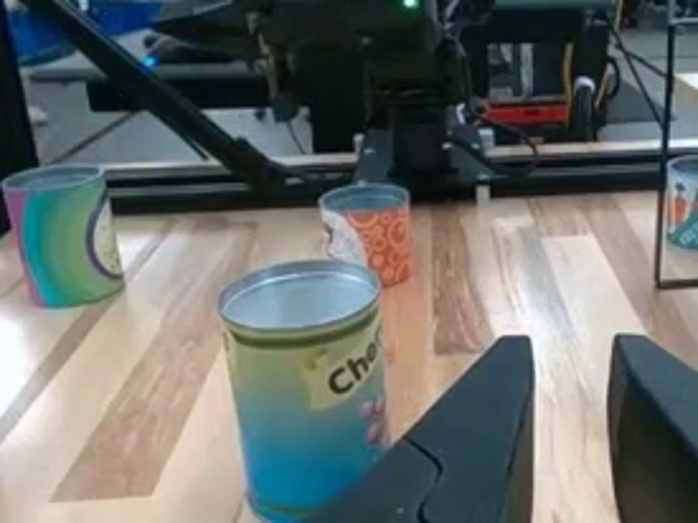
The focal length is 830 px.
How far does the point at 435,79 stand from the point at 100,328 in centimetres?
32.4

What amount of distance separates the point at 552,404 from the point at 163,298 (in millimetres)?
297

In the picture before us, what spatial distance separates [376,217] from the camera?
57.4 cm

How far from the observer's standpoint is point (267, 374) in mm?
335

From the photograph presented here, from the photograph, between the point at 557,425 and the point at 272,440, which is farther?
the point at 557,425

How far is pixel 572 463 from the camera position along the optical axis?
1.253ft

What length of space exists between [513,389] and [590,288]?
0.498 m

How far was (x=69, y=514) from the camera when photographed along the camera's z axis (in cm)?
39.5

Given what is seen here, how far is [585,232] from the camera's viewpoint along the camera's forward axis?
65.8cm

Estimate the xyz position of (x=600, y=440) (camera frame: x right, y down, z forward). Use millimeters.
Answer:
(125, 89, 396)

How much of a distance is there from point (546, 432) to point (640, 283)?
0.652ft

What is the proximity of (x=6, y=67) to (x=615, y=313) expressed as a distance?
21.93 inches

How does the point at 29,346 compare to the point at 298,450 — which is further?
the point at 29,346

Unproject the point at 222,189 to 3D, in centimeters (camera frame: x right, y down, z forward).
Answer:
(-11.1, -6.7, 78.6)

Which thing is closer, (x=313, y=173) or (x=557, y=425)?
(x=557, y=425)

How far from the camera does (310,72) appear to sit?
27.38 inches

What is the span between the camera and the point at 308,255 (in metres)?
0.661

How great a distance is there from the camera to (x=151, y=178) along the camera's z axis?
827mm

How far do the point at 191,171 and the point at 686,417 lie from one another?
2.583 ft

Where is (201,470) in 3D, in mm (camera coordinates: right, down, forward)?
(-67, 99, 413)

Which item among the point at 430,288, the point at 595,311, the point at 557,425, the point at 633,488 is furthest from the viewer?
the point at 430,288

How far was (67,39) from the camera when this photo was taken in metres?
0.753

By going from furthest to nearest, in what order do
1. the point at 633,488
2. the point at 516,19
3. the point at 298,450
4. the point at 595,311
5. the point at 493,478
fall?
the point at 516,19 > the point at 595,311 > the point at 298,450 > the point at 633,488 > the point at 493,478
